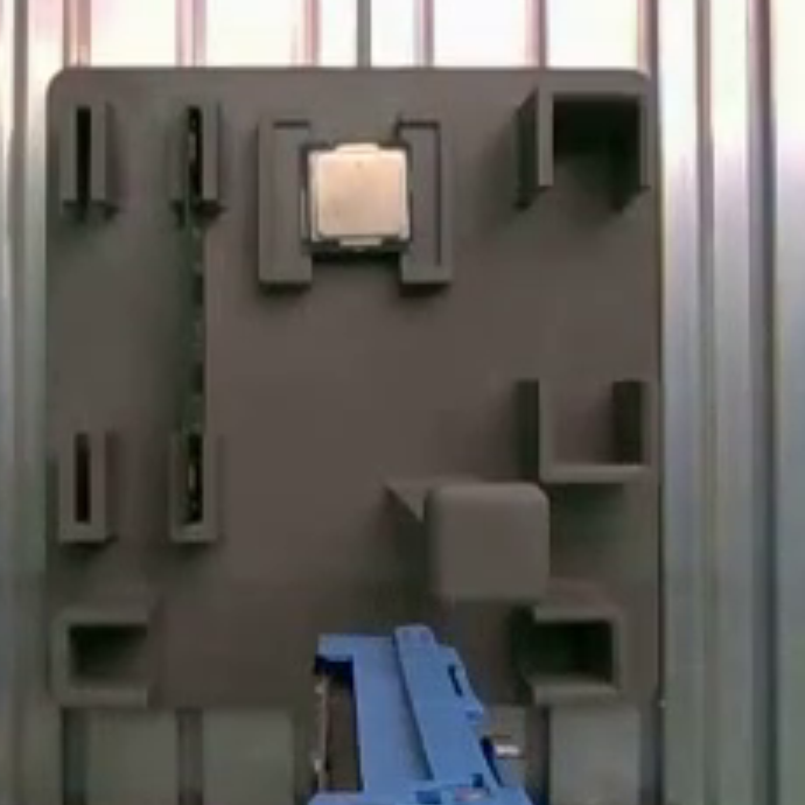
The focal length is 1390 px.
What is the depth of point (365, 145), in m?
0.460
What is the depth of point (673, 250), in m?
0.480
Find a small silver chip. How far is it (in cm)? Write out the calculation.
Location: (351, 197)
Edge pixels: (358, 145), (358, 250)
Span in pixels = 250 − 145 = 105 px
Real span ≈ 3.5 cm
Distance = focal length × real span / span in pixels = 1390 × 3.5 / 105 = 46.3 cm
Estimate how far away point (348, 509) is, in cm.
46.7
